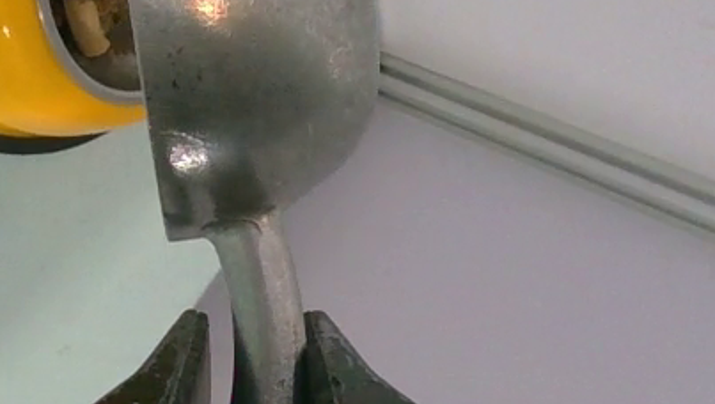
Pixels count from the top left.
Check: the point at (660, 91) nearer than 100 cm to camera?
Yes.
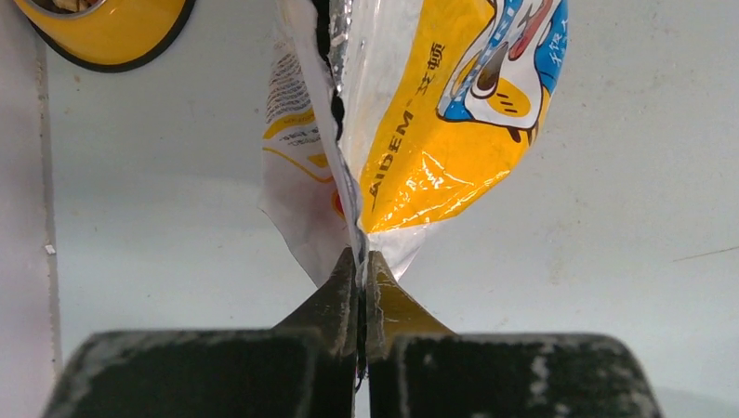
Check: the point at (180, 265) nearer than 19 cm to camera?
No.
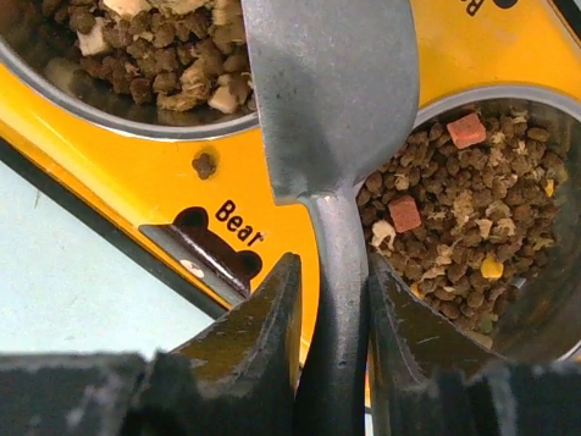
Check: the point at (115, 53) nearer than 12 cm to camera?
No.
